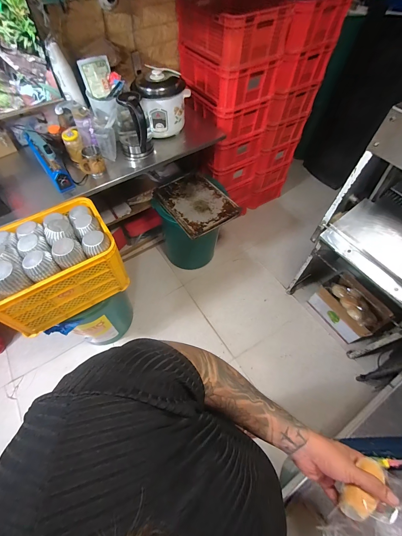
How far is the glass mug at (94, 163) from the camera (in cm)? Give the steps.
Opposite edges: (93, 145), (93, 176)
Physical span ≈ 14.2 cm
Span in pixels = 176 - 145 = 31 px
Focal length ≈ 250 px
Depth = focal length * physical span / span in pixels = 250 * 14.2 / 31 = 114.5 cm
